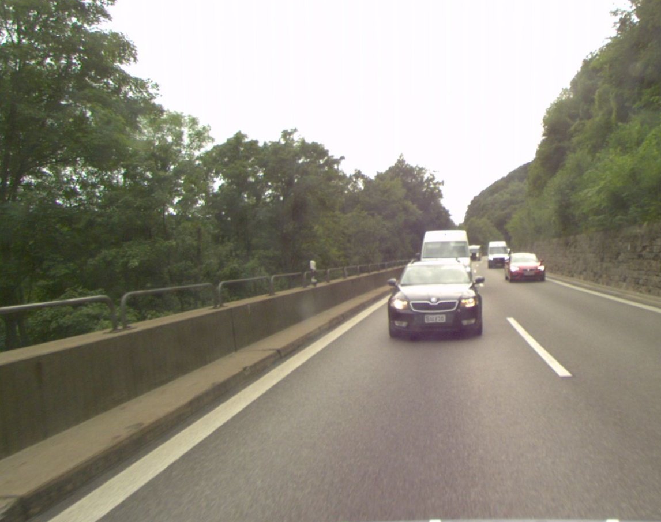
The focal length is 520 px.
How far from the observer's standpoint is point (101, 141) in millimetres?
17786

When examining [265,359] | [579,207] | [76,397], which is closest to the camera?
[76,397]

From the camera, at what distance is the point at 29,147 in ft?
67.4

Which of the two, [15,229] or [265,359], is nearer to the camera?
[265,359]

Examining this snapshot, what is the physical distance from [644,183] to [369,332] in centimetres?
1228

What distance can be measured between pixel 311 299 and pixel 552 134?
67997mm

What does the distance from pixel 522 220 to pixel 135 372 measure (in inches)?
1947

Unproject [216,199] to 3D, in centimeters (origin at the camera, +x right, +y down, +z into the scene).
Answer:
(-523, -303, 2754)

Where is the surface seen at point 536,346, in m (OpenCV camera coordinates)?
(3.61, 1.48, 8.57)

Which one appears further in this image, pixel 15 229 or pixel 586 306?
pixel 15 229

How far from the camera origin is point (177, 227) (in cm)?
2126

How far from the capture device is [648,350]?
24.8ft

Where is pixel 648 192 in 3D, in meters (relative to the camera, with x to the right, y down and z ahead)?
(10.76, -2.32, 15.98)

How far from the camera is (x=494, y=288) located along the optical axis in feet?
73.2

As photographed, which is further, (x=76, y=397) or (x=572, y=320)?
(x=572, y=320)

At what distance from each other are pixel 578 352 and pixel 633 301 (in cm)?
834

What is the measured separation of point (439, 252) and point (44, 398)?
18.9m

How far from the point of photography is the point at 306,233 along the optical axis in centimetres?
3263

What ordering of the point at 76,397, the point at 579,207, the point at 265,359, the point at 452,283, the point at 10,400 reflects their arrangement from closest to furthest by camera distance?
the point at 10,400, the point at 76,397, the point at 265,359, the point at 452,283, the point at 579,207

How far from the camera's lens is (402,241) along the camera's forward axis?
2687 inches

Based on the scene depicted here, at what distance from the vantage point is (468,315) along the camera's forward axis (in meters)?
10.2

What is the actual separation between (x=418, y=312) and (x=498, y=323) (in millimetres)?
3418

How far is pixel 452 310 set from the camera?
10.0 metres
